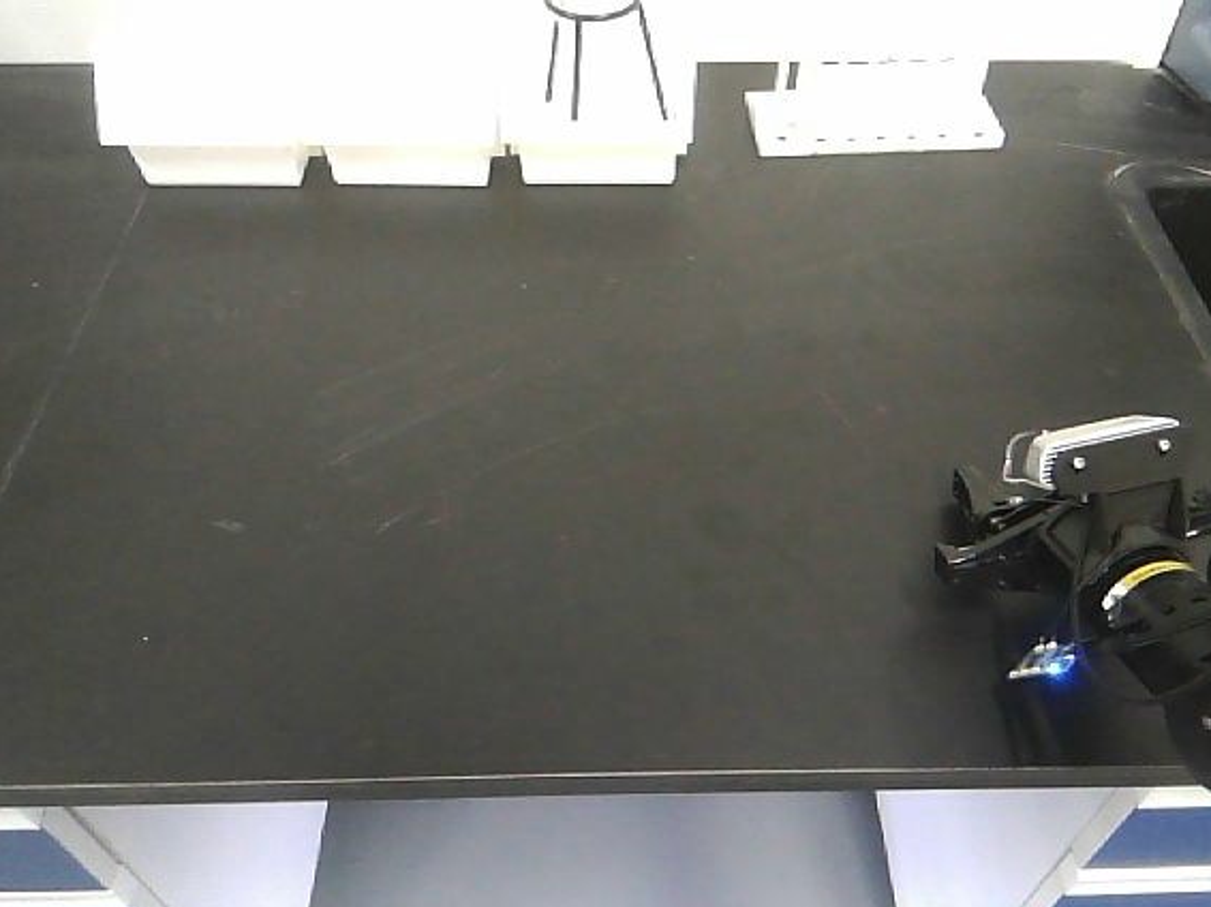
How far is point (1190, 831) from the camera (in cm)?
69.5
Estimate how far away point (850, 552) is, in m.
0.646
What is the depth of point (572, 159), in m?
0.881
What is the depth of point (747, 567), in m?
0.648
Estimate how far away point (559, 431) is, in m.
0.719
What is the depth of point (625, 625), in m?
0.616
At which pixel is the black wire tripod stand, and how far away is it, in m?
(576, 43), 1.001 m
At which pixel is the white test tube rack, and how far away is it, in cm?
(921, 103), 94.3 cm
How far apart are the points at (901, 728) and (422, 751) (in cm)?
26.0
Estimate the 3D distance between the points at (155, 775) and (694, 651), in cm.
29.7
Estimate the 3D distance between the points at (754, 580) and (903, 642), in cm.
9.5
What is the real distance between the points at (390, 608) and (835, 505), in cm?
28.3
